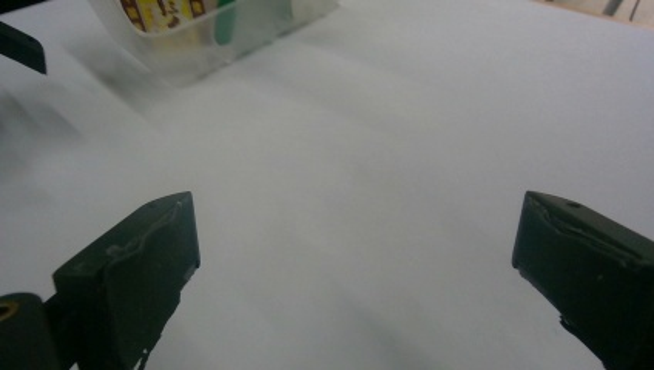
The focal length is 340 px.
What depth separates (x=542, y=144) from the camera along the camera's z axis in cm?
22.3

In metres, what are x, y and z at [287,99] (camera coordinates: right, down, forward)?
(-0.031, -0.068, 0.268)

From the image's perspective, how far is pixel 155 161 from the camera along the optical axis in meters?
0.233

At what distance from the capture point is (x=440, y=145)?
227 mm

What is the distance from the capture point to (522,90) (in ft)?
0.856

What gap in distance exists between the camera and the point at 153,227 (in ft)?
0.233

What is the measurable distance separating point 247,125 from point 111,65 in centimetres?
16.9

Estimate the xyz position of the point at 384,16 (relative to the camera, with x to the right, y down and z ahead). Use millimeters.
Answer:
(61, -177, 350)

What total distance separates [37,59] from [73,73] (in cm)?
9.0

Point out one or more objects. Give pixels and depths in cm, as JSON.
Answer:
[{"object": "bin", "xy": [233, 37], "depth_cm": 29.0}]

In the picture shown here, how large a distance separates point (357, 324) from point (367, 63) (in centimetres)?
22.1

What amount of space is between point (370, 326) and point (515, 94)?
0.692 feet

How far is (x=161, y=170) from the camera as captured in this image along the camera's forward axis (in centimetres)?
22.7

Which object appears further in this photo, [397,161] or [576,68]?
[576,68]

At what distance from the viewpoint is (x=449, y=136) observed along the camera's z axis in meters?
0.233

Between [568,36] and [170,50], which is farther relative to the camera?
[568,36]

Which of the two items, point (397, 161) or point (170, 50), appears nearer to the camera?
point (397, 161)

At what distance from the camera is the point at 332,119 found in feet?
0.821
